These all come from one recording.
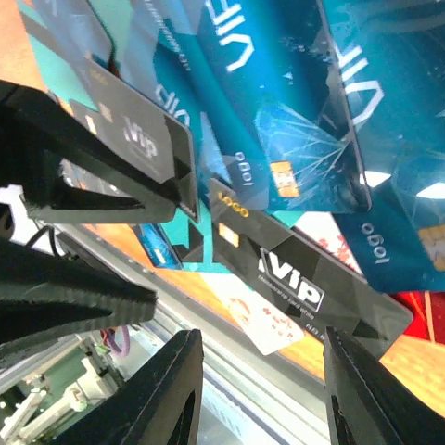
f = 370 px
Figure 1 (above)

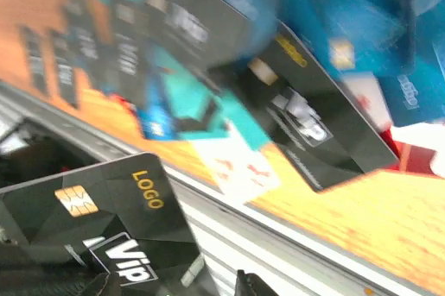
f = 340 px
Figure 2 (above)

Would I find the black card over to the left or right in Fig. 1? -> Right.
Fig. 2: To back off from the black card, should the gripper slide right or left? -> Right.
